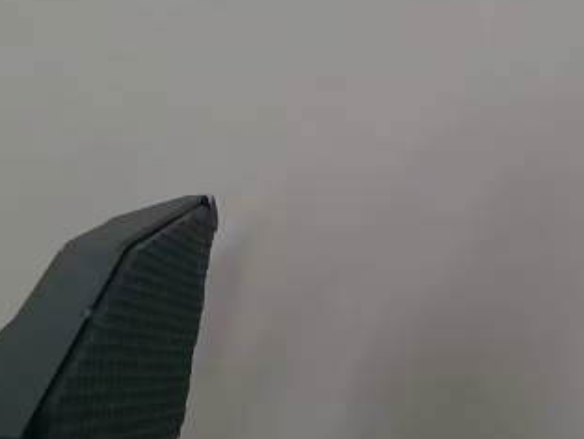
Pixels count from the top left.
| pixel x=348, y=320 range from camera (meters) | 0.13 |
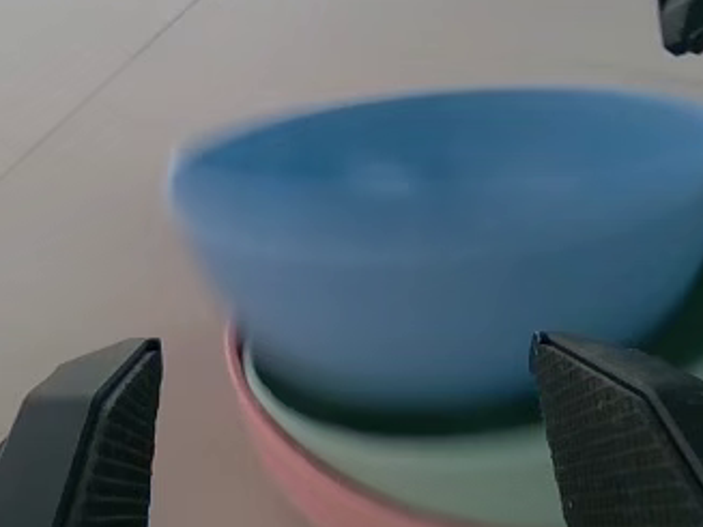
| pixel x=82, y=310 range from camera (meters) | 0.30 |
